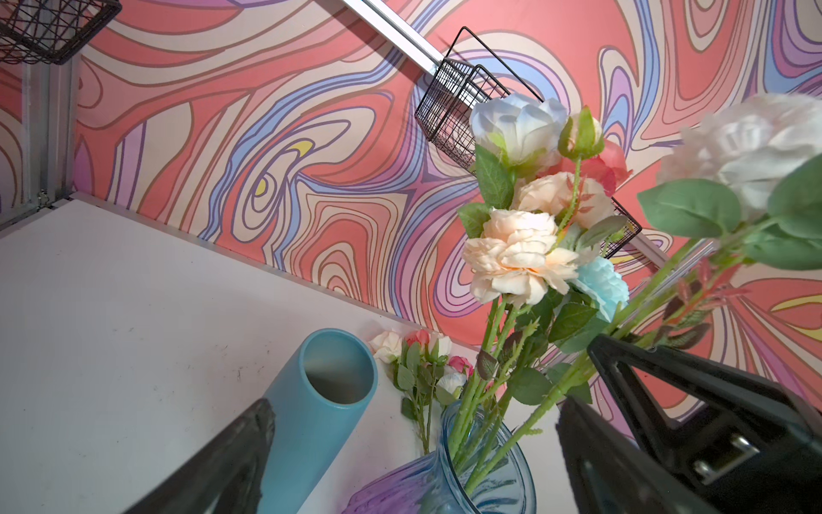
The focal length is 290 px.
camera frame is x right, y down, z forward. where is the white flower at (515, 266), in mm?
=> (68, 9, 191)
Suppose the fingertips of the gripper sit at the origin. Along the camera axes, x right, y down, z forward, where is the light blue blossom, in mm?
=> (166, -26, 159)
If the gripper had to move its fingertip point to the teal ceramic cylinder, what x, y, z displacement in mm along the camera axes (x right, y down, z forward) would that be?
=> (-70, 69, 118)
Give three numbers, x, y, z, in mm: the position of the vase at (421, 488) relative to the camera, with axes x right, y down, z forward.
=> (6, 202, 262)
